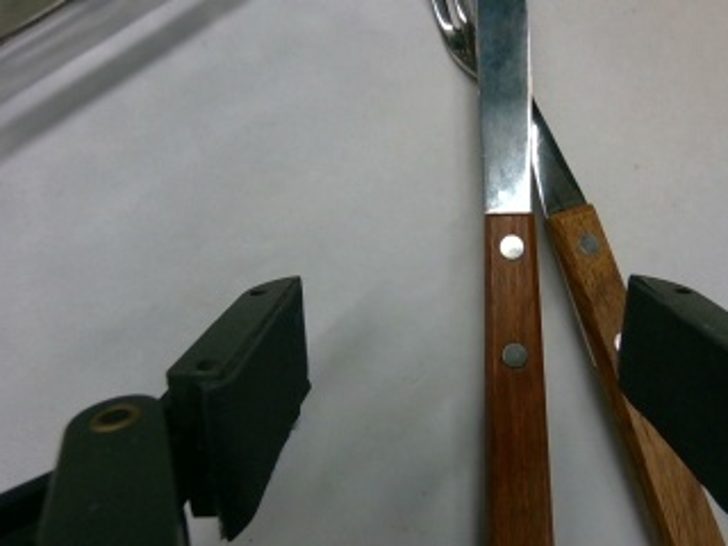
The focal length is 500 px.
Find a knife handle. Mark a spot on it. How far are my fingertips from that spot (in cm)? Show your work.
Where the fingertips would meet: pixel (467, 306), depth ≈ 11.4 cm
Knife handle: pixel (517, 437), depth ≈ 12.0 cm
Forward = object depth - fingertip depth = 12.0 - 11.4 = 0.6 cm
Right of the fingertips ≈ 1.3 cm
Down from the fingertips ≈ 3.2 cm
Straight-line distance = √(forward² + right² + down²) = √(0.6² + 1.3² + 3.2²) = 3.5 cm
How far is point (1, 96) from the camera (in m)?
0.13
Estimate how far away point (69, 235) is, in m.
0.12
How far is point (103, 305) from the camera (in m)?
0.12
